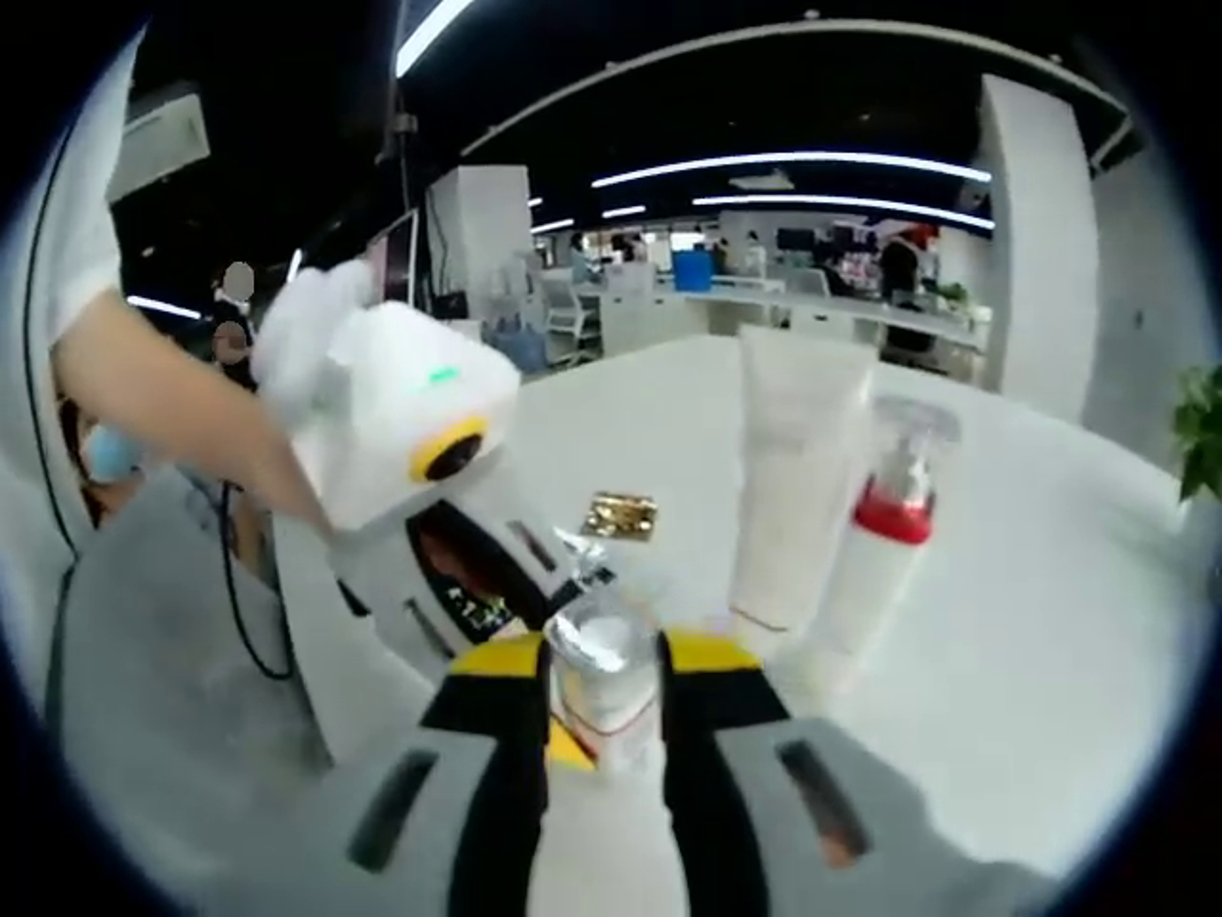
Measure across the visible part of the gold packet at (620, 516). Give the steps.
True size ≈ 6.3 cm
Opposite edges: (587, 512), (653, 521)
Size in the image = √((653 − 587)² + (521 − 512)²) = 67 px
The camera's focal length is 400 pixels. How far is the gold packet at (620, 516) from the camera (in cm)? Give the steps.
Depth = focal length × true size ÷ size in the image = 400 × 6.3 ÷ 67 = 37.6 cm
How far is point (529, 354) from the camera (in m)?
3.671
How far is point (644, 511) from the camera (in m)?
0.372
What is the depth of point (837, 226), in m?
3.605
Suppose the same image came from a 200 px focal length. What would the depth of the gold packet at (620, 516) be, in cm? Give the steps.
Depth = focal length × true size ÷ size in the image = 200 × 6.3 ÷ 67 = 18.8 cm
